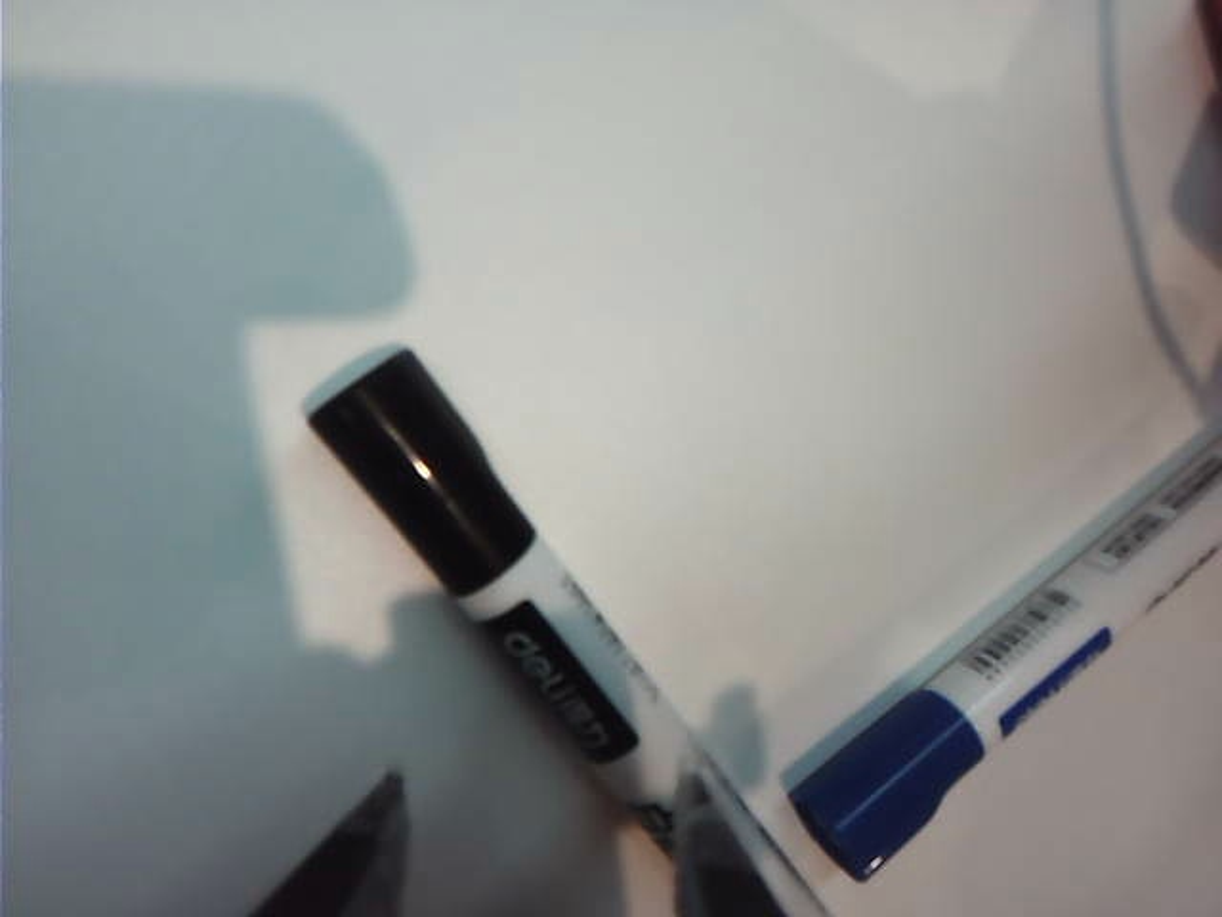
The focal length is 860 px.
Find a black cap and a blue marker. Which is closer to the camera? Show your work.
Black cap: at (392, 425), depth ≈ 11.0 cm
Blue marker: at (881, 788), depth ≈ 14.2 cm
Compare the depths: 11.0 < 14.2
Closer to the camera: black cap
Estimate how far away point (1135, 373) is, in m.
0.172
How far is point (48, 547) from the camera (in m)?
0.107
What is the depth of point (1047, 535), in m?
0.167
